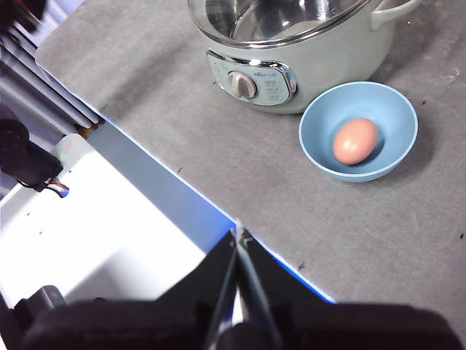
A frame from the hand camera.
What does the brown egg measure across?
1.6 inches
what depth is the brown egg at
14.3 inches
